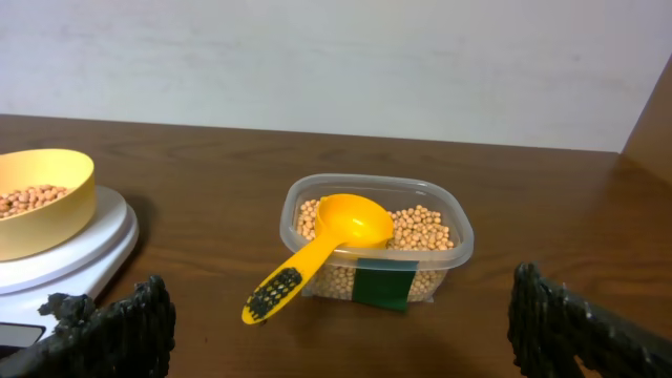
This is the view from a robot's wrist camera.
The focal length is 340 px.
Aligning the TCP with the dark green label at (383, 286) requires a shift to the right.
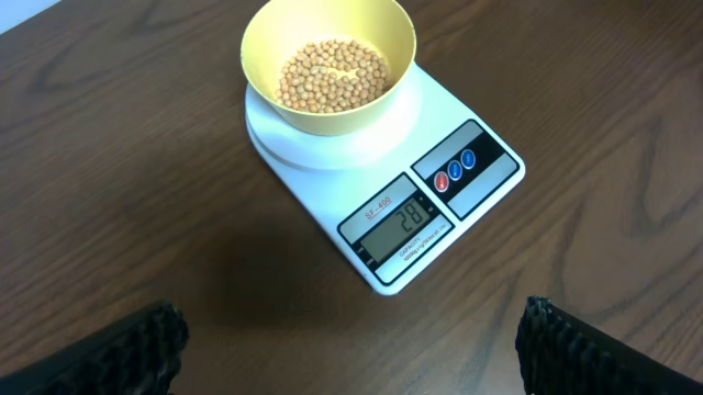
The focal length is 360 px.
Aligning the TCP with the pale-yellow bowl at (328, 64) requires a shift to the left.
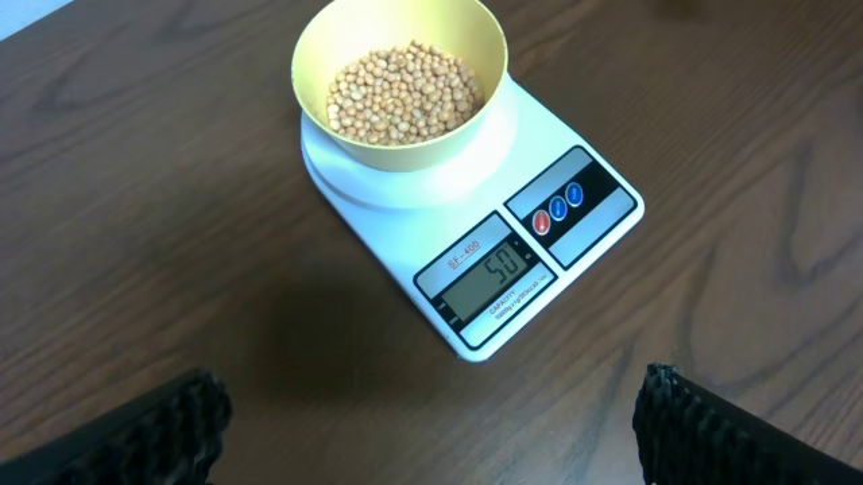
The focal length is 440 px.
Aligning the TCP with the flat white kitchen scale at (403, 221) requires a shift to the left.
